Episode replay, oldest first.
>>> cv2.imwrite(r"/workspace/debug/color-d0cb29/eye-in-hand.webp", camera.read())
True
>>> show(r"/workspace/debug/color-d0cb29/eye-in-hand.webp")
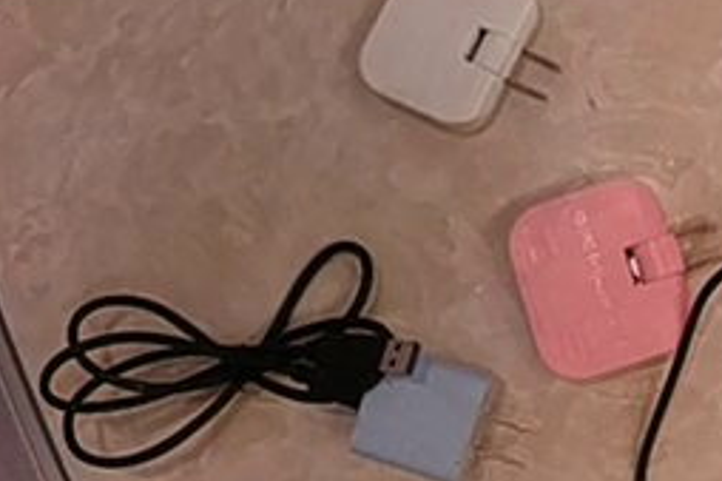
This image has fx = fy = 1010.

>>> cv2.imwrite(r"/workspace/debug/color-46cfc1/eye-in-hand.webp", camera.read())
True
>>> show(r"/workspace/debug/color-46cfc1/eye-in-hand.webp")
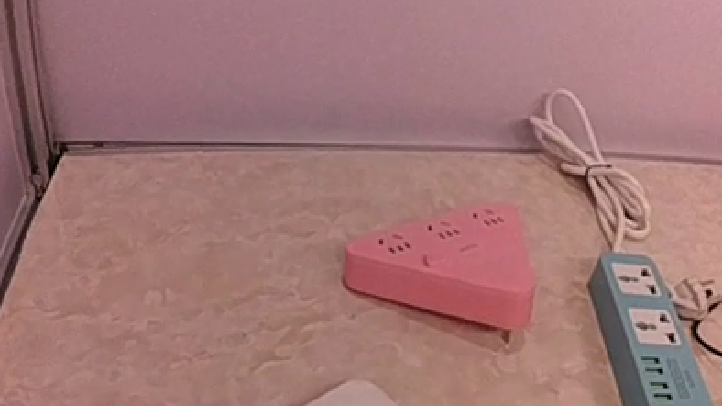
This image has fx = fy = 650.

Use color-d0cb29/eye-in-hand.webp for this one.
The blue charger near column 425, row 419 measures 4.3 cm across.
